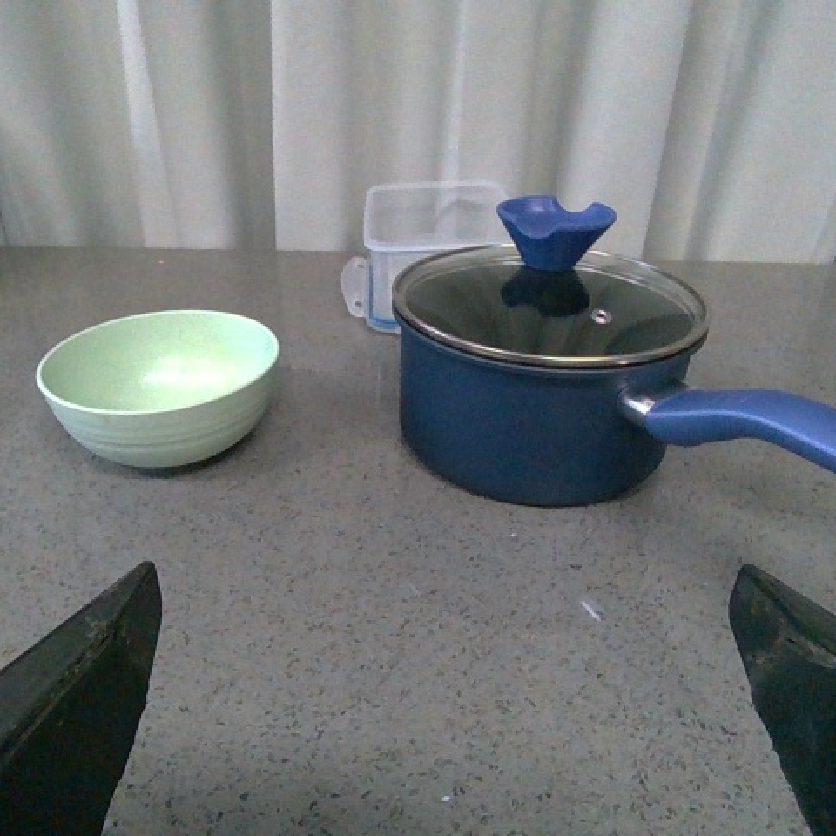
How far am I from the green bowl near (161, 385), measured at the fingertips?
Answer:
0.378 meters
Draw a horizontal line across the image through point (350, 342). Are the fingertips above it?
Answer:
no
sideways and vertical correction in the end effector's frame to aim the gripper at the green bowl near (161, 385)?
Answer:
left by 0.147 meters, down by 0.131 meters
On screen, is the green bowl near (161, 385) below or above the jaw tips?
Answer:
above
